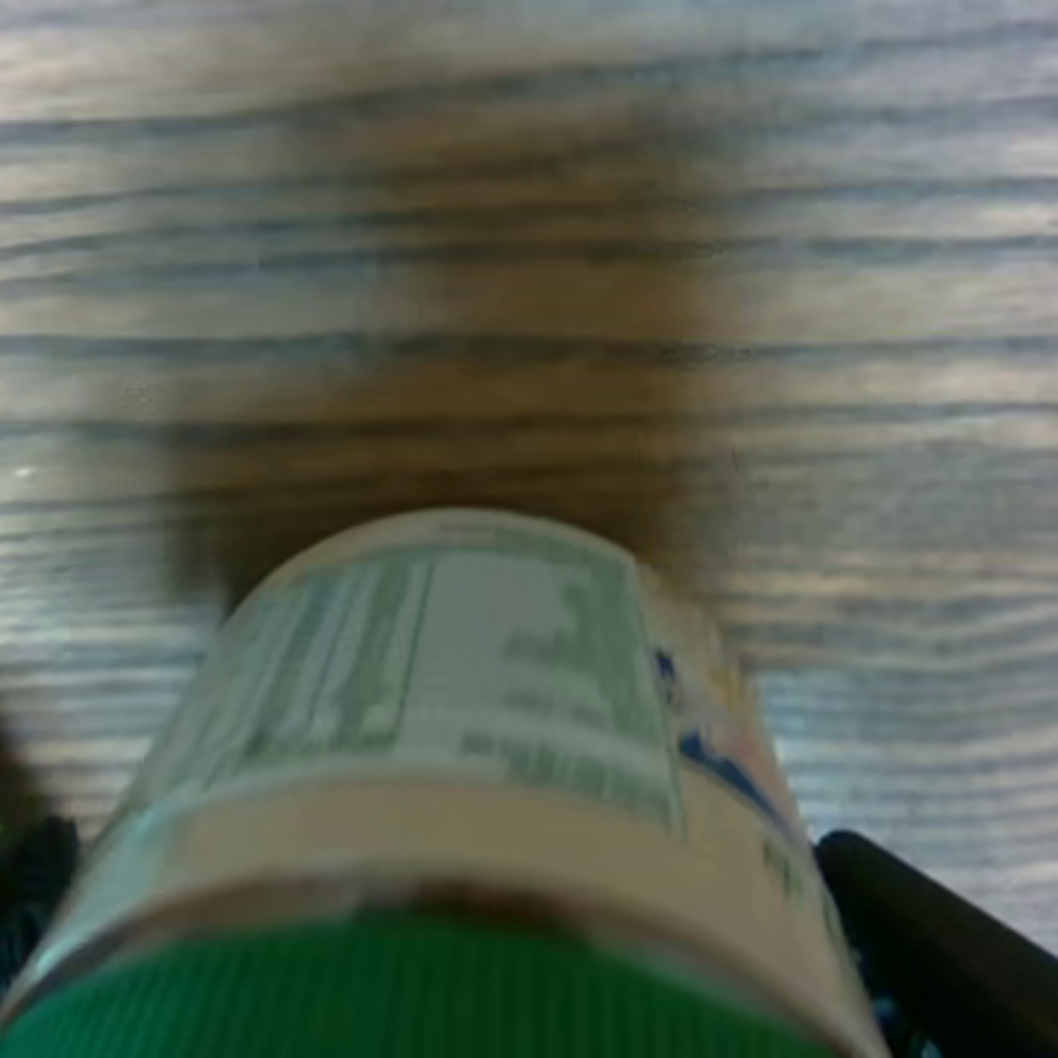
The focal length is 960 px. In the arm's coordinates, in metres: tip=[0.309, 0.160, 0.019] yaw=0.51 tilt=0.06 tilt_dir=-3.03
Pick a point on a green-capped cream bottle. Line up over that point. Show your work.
Green-capped cream bottle: at (448, 768)
Where the gripper would land: (450, 721)
Gap right in the image ~ 0.002 m
Gap up in the image ~ 0.030 m (measured parallel to the ground, though from here the point appears below the landing spot)
Image right, in the arm's axes = (cos(yaw), sin(yaw)) = (cos(0.51), sin(0.51)) = (0.873, 0.488)
Image up, in the arm's axes = (-sin(yaw), cos(yaw)) = (-0.488, 0.873)
Move = gap right * image right + gap up * image up = 0.002 * (0.873, 0.488) + 0.030 * (-0.488, 0.873) = (-0.013, 0.027) m
Target = tip + move = (0.309, 0.160) + (-0.013, 0.027) = (0.296, 0.187) m
Distance to move = sqrt((-0.013)**2 + 0.027**2) = 0.030 m
Lined up to begin with (within 0.02 m)? 0.030 >= 0.02, so no
